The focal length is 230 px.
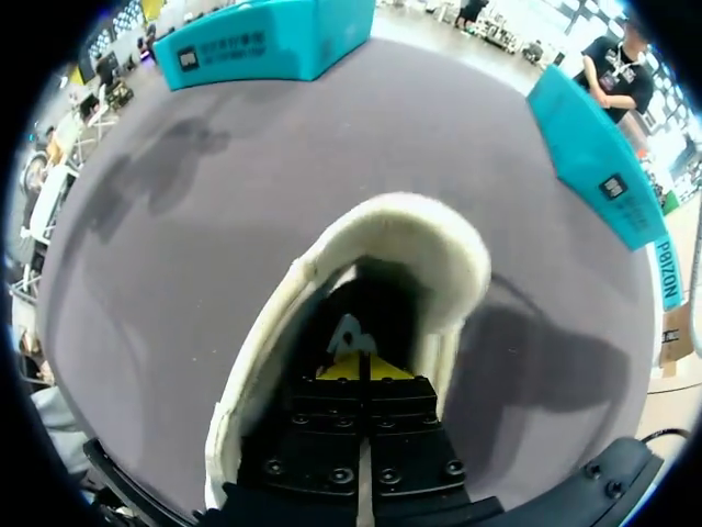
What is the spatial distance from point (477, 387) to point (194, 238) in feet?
0.912

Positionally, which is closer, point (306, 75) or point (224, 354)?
point (224, 354)

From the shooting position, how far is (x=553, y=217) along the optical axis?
0.227 m

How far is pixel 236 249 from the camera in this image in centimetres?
16.8

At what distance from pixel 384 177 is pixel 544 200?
0.226 metres

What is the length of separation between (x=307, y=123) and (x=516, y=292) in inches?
11.05

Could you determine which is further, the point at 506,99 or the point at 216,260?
the point at 506,99

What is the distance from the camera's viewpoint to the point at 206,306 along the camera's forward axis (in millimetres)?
151

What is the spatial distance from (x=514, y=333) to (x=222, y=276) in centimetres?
26.0

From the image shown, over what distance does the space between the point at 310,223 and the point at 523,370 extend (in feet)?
0.777

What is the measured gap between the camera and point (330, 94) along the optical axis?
0.774 feet

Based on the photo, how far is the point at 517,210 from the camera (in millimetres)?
217

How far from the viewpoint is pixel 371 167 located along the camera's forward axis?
8.04 inches

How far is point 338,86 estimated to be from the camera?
24.5 centimetres

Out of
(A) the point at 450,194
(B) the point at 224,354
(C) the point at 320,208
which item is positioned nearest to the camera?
(B) the point at 224,354

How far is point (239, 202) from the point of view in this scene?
0.179m

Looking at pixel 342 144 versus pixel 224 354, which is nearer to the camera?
pixel 224 354

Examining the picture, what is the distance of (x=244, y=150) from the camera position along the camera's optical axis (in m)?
0.196

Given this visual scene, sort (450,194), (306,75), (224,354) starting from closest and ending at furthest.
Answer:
(224,354)
(450,194)
(306,75)

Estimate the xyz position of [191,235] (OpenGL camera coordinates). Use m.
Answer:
(-0.159, 0.032, -0.165)

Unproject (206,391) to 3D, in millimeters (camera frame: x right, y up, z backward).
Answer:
(-126, -96, -132)

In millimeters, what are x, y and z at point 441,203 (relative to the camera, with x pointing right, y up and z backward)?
(70, 62, -202)

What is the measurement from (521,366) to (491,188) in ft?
0.620
